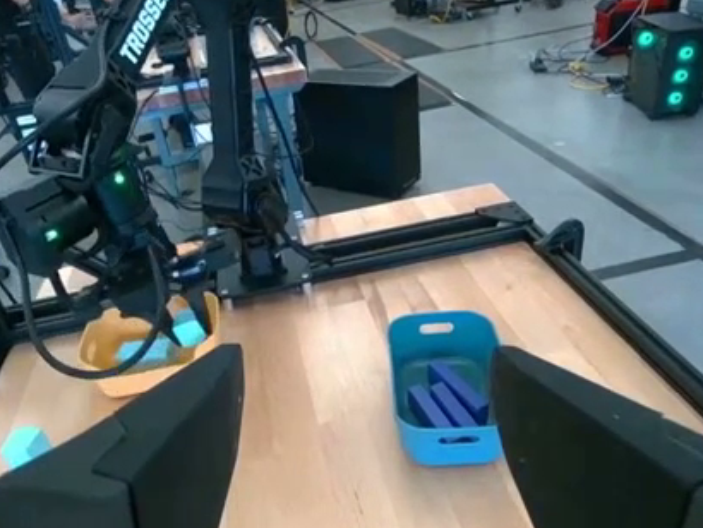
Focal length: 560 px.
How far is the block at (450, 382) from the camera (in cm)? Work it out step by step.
True size ≈ 7.4 cm
Edge pixels: (430, 365), (487, 414)
Size in pixels = √((487 - 430)² + (414 - 365)²) = 75 px
Depth = focal length · true size / size in pixels = 560 · 7.4 / 75 = 55.3 cm
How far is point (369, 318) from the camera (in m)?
0.68
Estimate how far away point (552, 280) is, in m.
0.69
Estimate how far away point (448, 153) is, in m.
3.19
